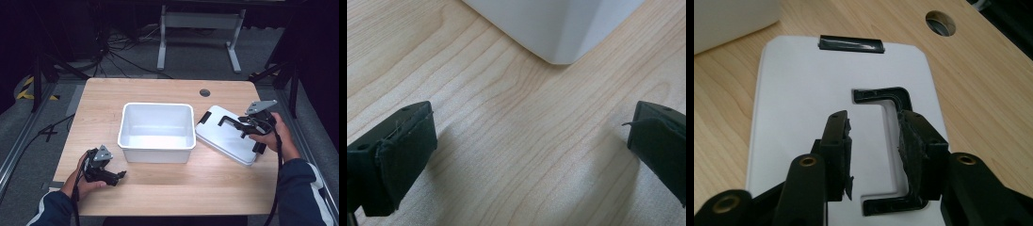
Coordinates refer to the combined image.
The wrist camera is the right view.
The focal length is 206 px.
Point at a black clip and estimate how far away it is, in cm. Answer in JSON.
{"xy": [852, 43], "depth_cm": 21.5}
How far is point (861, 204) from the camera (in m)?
0.16
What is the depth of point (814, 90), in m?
0.19
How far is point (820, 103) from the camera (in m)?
0.18
